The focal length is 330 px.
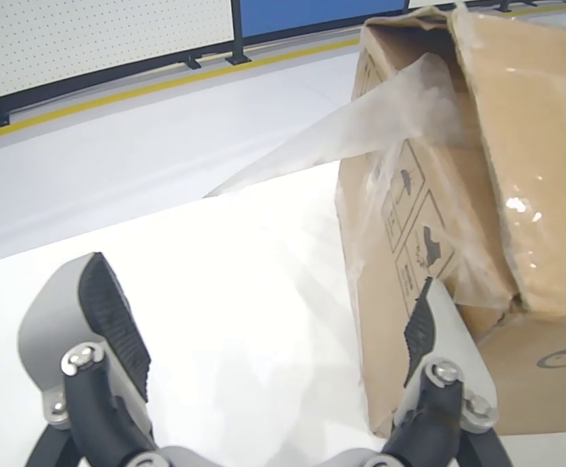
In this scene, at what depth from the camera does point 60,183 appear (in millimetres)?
1336

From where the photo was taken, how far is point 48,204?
1249 millimetres

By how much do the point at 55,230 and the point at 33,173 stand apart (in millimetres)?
430

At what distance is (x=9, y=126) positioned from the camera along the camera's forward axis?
1629 millimetres

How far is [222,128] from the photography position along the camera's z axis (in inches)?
64.27

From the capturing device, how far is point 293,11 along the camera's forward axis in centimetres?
221.7

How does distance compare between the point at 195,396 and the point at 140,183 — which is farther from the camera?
the point at 140,183

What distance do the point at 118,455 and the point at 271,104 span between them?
1.890 meters

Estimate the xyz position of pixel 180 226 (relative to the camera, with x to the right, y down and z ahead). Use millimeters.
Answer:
(-104, -8, 328)

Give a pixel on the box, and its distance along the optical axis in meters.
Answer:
(535, 210), 0.104 meters

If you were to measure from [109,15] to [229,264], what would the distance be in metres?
2.035

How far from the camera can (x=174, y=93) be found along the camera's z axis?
1.875 m

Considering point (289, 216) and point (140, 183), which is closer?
point (289, 216)

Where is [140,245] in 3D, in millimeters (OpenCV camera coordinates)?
(-139, 11, 310)

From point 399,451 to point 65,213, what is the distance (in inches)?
57.27

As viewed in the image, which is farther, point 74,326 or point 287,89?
point 287,89

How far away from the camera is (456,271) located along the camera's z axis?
11.1 centimetres

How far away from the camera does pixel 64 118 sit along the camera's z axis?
1.687m
